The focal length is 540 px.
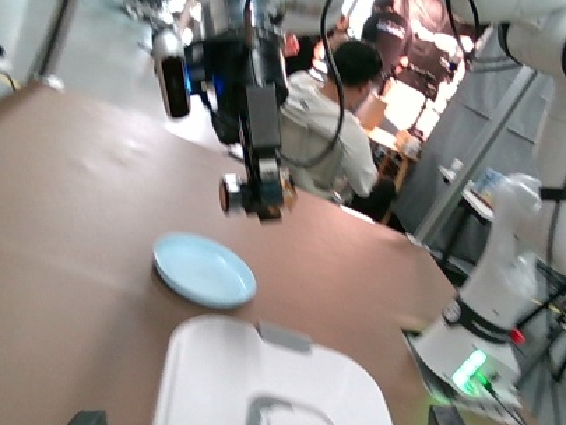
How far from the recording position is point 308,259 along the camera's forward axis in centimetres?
124.1

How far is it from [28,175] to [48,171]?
0.047 metres

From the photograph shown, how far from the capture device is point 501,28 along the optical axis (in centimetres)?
80.5

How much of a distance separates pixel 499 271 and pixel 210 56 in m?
0.710

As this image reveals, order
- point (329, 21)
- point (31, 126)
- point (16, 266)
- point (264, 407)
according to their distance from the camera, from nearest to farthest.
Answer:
point (264, 407) < point (329, 21) < point (16, 266) < point (31, 126)

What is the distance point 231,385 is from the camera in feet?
1.640

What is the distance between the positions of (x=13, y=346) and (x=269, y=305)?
1.477ft

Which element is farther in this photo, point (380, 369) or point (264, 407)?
point (380, 369)

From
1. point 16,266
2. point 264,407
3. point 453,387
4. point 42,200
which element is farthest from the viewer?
point 453,387

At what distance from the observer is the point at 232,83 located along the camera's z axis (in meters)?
0.586

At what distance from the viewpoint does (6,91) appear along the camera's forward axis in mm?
1284

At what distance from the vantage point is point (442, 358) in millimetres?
1044

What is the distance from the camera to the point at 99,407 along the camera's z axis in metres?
0.616

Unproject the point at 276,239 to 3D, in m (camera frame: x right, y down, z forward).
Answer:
(-0.015, 0.063, 1.250)

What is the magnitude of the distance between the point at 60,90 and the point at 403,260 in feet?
3.411

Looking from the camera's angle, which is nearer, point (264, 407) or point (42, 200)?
point (264, 407)

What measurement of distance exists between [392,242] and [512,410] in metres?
0.686

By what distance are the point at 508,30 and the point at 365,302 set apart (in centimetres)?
62.9

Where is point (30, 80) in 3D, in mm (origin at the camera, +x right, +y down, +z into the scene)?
(-642, -336, 1400)

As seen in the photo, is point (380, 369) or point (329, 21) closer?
point (329, 21)

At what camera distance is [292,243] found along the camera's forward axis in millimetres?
1270

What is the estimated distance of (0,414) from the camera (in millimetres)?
553

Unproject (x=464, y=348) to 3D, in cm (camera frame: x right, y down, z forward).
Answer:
(35.1, 26.3, 102.9)
